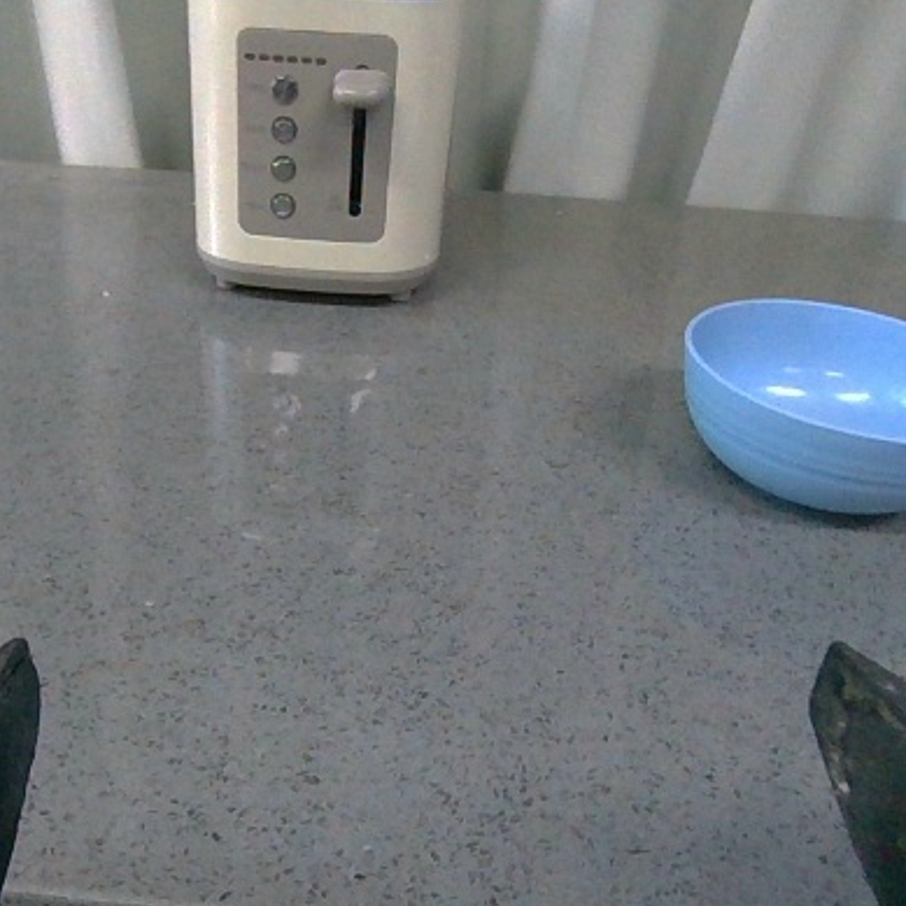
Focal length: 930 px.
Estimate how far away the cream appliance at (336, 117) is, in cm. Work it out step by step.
True size ~ 14.3 cm
Edges: (193, 111), (451, 122)
Apparent size = sqrt((451 - 193)**2 + (122 - 111)**2) = 258 px
Distance = focal length * true size / apparent size = 930 * 14.3 / 258 = 51.5 cm
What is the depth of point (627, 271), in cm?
66.0
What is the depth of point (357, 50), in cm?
48.0
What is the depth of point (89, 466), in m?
0.411
